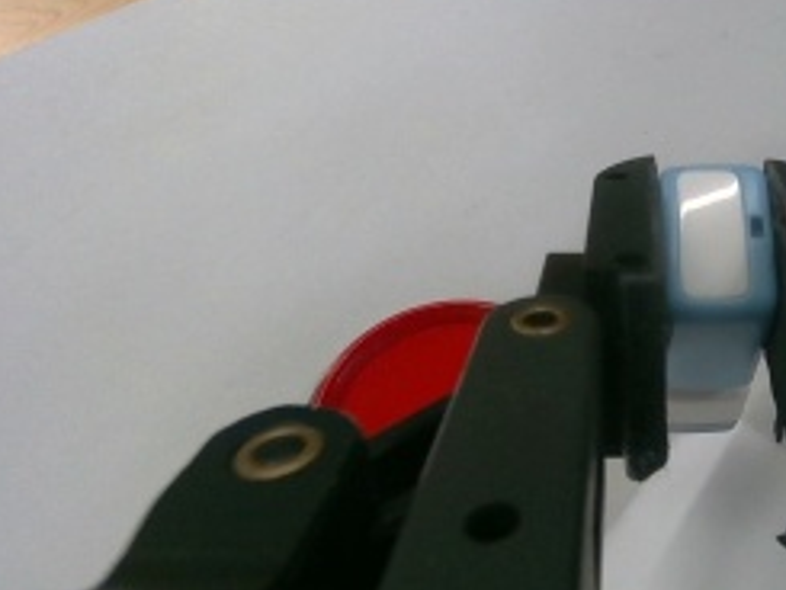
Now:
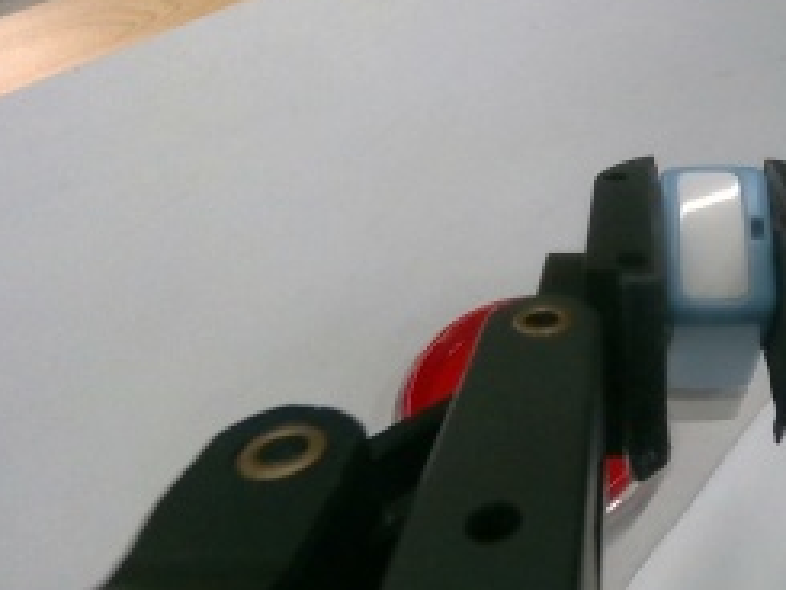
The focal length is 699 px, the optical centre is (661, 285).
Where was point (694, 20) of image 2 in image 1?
[633, 0]
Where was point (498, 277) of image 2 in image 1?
[422, 280]
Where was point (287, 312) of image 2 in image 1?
[194, 327]
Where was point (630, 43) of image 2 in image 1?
[566, 26]
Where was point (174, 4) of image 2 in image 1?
[82, 1]
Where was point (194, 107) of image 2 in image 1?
[96, 111]
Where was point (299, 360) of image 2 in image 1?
[207, 378]
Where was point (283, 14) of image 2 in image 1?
[196, 8]
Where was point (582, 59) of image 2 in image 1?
[514, 45]
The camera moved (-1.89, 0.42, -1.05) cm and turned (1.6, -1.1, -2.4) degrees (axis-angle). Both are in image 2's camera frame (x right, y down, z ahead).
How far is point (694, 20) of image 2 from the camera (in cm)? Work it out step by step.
Same point in image 1: (633, 0)
Lens distortion: small
With the camera's turn undone = (633, 0) rotated by (-1.6, 1.1, 2.4) degrees = (658, 22)
Parallax in x = 658 - 694 = -36 px
Pixels from centre = 658 - 661 = -3 px
Depth = (focal length · move right - pixels from centre · move ahead) / parallax = (699 · (-1.89) - (-3) · (-1.05)) / (-36) = (-1321.11 - 3.15) / (-36) = -1324.26 / (-36) = 36.8 cm
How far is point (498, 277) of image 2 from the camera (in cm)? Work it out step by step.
Same point in image 1: (422, 280)
Lens distortion: small
With the camera's turn undone = (422, 280) rotated by (-1.6, 1.1, 2.4) degrees = (437, 290)
Parallax in x = 437 - 498 = -61 px
Pixels from centre = 437 - 661 = -224 px
Depth = (focal length · move right - pixels from centre · move ahead) / parallax = (699 · (-1.89) - (-224) · (-1.05)) / (-61) = (-1321.11 - 235.2) / (-61) = -1556.31 / (-61) = 25.5 cm
